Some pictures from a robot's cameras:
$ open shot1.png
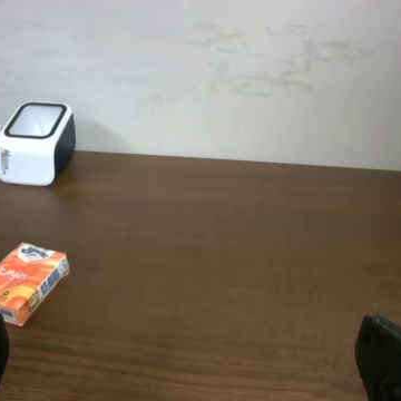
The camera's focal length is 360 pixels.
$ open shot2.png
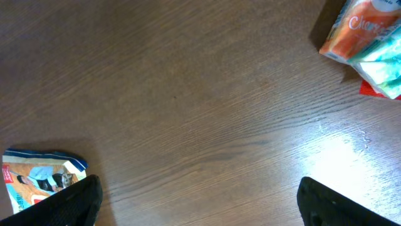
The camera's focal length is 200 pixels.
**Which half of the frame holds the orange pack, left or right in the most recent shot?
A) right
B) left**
A)

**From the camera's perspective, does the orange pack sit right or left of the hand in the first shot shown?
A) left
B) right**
A)

